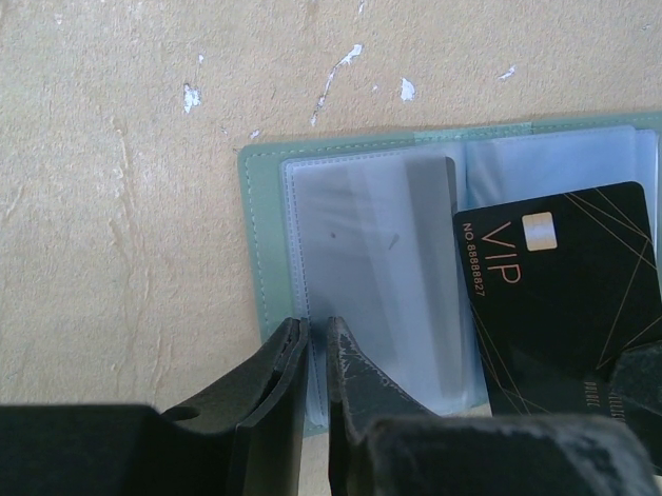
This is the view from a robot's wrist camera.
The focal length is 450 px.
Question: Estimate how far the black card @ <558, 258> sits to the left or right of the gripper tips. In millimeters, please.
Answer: 72 to the right

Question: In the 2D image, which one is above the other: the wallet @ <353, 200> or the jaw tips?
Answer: The wallet @ <353, 200>

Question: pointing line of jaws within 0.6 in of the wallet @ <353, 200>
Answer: No

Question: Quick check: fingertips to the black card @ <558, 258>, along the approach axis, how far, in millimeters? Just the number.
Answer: 6

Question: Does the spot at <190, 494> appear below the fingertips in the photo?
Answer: Yes

